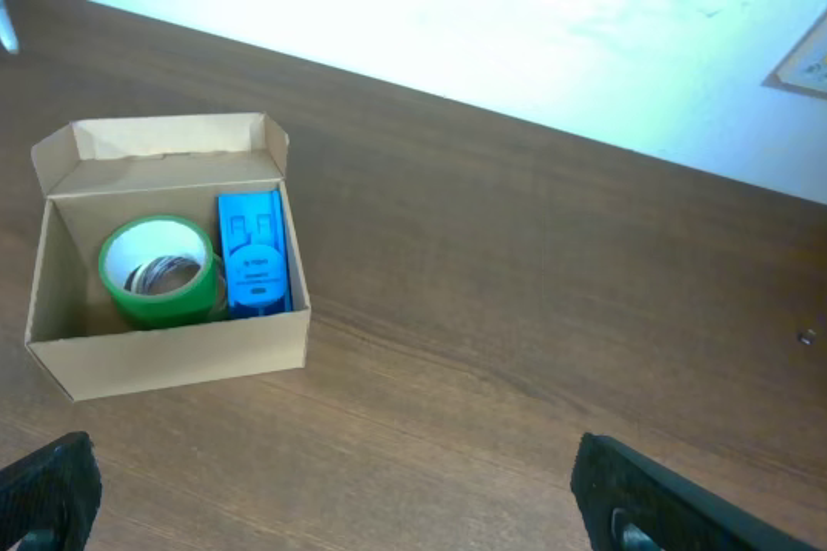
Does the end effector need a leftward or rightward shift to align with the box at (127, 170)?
The answer is left.

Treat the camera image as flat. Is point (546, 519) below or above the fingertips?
In the camera image, point (546, 519) is below the fingertips.

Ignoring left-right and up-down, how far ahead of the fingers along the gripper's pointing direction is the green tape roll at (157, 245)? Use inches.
Still 13.7 inches.

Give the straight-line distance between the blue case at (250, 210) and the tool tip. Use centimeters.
Close to 36.0 centimeters.

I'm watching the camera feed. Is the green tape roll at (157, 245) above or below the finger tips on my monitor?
In the shot, the green tape roll at (157, 245) is above the finger tips.

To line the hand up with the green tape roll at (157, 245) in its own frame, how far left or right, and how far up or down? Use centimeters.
Move 16.8 centimeters left and 9.2 centimeters down.

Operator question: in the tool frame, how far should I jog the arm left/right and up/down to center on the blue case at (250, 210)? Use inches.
The gripper should go 3.2 inches left and 2.3 inches down.

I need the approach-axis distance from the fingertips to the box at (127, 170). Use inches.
The box at (127, 170): 14.4 inches.

